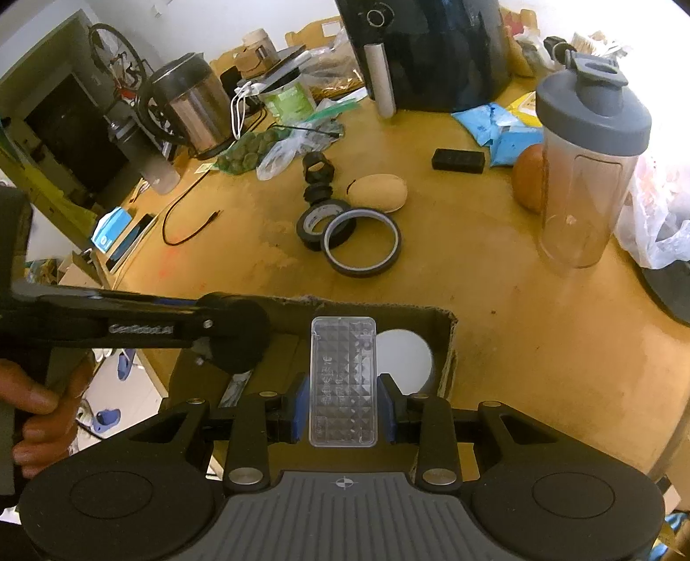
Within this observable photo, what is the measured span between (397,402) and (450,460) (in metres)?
0.04

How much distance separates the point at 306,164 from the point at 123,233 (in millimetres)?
552

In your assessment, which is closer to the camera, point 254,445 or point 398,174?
point 254,445

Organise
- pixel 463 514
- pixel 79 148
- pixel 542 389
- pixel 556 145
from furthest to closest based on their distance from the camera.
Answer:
1. pixel 79 148
2. pixel 542 389
3. pixel 556 145
4. pixel 463 514

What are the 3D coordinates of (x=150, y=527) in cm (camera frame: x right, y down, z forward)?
(-3.1, 3.8, 3.4)

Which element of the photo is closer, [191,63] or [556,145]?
[556,145]

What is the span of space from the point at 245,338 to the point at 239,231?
0.32 metres

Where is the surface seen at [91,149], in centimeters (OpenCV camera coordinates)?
(-318.2, -172.3, 301.5)

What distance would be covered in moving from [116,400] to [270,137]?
65.87 inches

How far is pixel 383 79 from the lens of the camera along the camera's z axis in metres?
0.44

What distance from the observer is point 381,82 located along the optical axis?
0.44 metres

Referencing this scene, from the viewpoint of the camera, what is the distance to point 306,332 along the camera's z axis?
31.1 centimetres

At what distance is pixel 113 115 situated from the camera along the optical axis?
1824 millimetres

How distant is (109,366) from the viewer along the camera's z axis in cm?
157.4

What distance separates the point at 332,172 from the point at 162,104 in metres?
0.50

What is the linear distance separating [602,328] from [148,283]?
0.64 metres

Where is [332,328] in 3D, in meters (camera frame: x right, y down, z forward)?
(-0.005, 0.021, 0.140)

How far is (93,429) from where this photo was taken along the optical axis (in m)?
1.32

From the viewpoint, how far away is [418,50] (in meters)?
0.41

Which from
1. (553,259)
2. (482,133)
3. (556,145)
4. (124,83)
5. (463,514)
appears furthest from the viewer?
(124,83)

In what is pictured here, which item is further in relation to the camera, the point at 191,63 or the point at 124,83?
the point at 124,83

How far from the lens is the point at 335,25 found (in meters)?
0.80

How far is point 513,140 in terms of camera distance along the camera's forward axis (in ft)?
1.16
